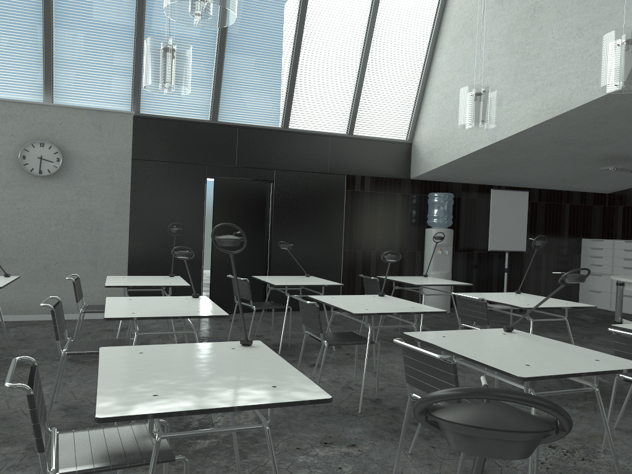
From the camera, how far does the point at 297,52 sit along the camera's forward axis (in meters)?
7.29

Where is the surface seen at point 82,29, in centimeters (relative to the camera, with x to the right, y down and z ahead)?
(-273, -243, 641)

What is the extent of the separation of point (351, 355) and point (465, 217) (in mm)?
4306

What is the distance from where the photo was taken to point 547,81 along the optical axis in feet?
19.0

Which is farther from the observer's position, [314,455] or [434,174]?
[434,174]

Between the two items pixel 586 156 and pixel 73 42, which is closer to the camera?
pixel 73 42

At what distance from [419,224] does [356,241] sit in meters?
1.10

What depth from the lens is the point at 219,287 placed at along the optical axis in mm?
7152

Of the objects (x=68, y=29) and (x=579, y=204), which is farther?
(x=579, y=204)

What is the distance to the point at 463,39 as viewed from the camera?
23.8ft

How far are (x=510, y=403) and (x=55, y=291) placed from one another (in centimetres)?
517

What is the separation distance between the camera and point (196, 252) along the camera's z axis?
7222 millimetres

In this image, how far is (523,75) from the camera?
616 cm

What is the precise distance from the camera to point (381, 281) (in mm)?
8196

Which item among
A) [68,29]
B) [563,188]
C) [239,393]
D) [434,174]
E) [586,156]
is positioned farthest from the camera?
[563,188]

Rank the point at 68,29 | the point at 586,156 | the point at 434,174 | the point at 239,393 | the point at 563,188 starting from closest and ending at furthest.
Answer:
the point at 239,393 < the point at 68,29 < the point at 586,156 < the point at 434,174 < the point at 563,188

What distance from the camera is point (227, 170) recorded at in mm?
7342

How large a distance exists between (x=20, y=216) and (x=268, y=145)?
3.19 metres

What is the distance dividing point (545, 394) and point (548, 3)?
5.03 meters

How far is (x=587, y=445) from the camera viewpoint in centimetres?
315

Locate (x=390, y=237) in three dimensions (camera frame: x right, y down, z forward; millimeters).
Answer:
(1127, 5, 8228)

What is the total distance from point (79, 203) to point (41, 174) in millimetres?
528

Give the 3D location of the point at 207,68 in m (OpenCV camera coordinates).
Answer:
(-1.40, -2.16, 7.02)
